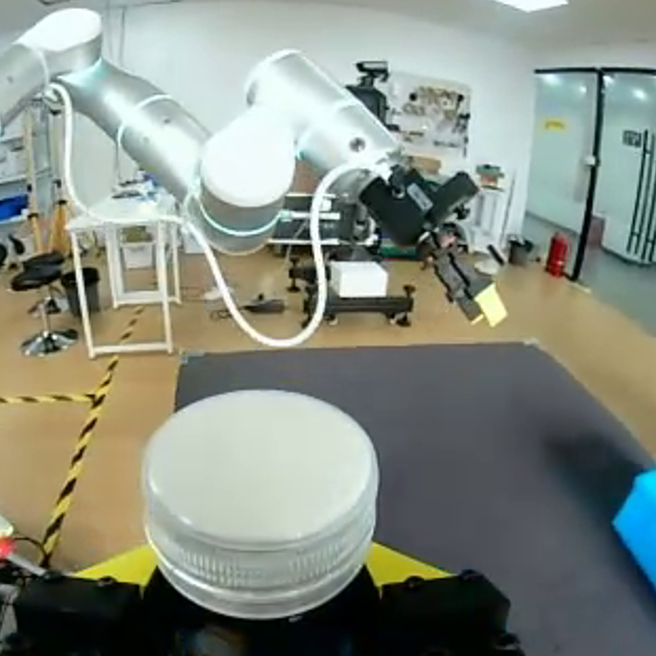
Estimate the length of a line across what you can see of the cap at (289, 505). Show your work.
Actual size ≈ 4.0 cm
Endpoints: (146, 505), (376, 505)
Size in the image = 376 − 146 = 230 px
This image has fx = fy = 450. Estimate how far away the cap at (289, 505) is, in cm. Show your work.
Depth = focal length × actual size / size in the image = 450 × 4.0 / 230 = 7.8 cm
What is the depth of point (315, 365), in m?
0.689
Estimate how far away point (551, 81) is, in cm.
328.4
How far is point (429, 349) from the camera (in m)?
0.753
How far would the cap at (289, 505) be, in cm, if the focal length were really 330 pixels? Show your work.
Depth = focal length × actual size / size in the image = 330 × 4.0 / 230 = 5.7 cm
